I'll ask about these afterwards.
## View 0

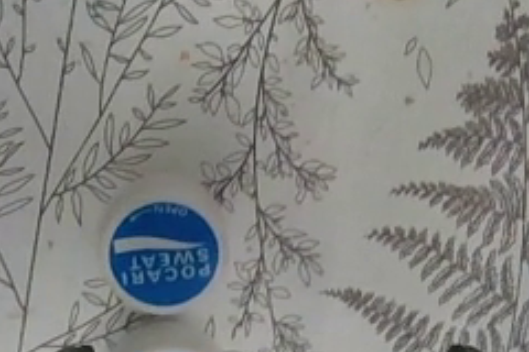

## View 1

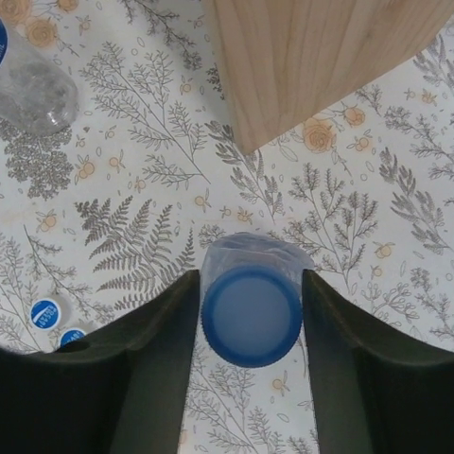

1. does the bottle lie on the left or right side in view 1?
left
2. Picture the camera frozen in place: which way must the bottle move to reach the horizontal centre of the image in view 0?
right
